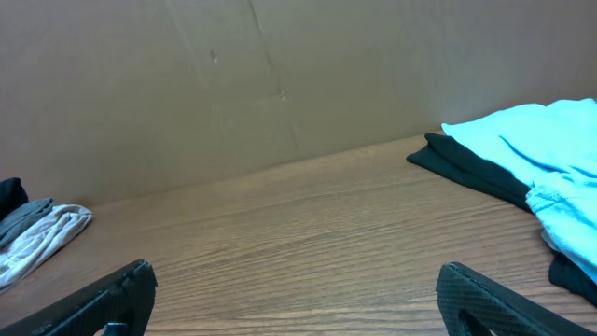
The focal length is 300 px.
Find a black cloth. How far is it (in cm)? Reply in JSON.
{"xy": [444, 157], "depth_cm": 47.9}
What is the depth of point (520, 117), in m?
0.48
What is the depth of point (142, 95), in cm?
61.8
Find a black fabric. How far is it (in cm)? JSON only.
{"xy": [569, 276], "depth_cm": 25.3}
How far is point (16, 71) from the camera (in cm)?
61.8
